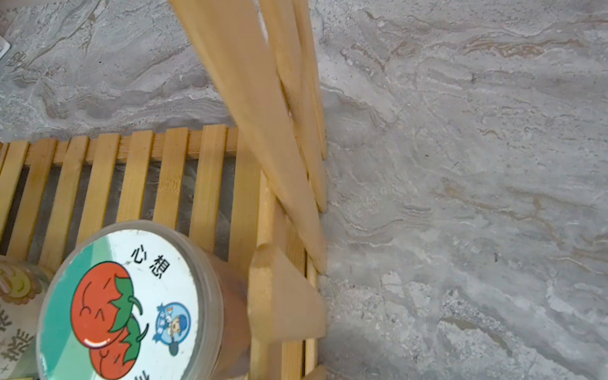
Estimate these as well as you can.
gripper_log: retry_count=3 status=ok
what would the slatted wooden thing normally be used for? it's normally used for holding or storing small items.
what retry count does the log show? the log shows a retry count of 3.
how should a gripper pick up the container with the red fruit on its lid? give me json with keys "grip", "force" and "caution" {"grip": "around the sides, below the lid rim", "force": "gentle but firm", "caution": "keep it upright and don't lift by the lid alone"}
How far is the surface at (496, 88) from where the picture was taken? I need it in centimeters. approximately 28.2 centimeters
Less than 40 centimeters between the lens and the surface at (384, 146)? yes
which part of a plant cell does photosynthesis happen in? the chloroplasts
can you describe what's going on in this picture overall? a light wooden slatted rack stands on a grey, marble-patterned surface. a round container with a green and white lid showing red cartoon fruit sits on it, with part of another patterned item at the left edge. some wooden bars stick up near the middle.
Tell me how far into the scene the tomato-lid jar at (122, 330) sits, measured from the camera. I need it in centimeters. approximately 14.2 centimeters
